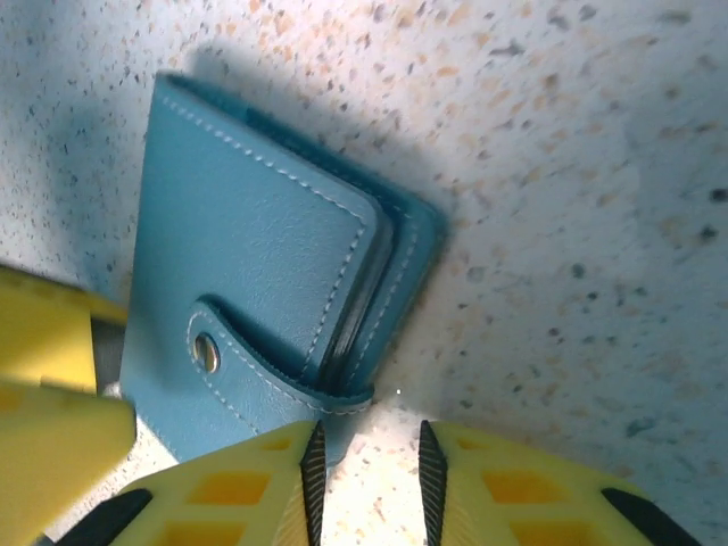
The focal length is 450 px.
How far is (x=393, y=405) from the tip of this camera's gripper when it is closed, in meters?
0.012

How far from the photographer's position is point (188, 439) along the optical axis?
130 millimetres

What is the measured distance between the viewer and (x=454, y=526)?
62 millimetres

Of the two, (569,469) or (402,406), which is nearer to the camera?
(569,469)

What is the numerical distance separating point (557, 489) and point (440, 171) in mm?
56

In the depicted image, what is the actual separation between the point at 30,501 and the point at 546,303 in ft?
0.367

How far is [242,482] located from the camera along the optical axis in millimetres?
67

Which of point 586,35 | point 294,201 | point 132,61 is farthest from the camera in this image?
point 132,61

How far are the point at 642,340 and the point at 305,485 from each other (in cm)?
5.9

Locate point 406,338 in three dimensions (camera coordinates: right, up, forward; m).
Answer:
(0.009, -0.013, 0.096)

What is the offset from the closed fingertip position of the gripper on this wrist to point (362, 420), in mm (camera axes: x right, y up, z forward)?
(-2, 0, 16)

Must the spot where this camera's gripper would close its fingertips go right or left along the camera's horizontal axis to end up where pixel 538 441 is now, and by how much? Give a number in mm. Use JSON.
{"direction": "right", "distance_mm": 31}

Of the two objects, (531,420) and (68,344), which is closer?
(531,420)

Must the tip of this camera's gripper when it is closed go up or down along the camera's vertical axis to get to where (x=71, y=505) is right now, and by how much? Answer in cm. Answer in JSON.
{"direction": "down", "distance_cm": 1.8}

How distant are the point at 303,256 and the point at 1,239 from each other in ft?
0.759

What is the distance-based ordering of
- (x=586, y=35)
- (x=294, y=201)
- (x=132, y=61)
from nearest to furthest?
(x=586, y=35) < (x=294, y=201) < (x=132, y=61)

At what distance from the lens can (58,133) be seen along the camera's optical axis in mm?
170

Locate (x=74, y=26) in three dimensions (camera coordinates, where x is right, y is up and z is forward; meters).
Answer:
(-0.097, 0.084, 0.147)

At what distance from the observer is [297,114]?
0.100 metres

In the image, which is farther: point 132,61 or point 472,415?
point 132,61

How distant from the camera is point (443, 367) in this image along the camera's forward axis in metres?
0.093

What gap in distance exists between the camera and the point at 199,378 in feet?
0.387

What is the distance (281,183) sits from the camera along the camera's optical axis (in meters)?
0.088

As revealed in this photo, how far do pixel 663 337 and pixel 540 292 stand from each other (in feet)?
0.063

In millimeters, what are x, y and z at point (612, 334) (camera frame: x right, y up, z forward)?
(40, -9, 72)

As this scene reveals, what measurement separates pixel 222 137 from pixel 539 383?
8.1 centimetres

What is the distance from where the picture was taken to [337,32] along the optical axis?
9.0 cm
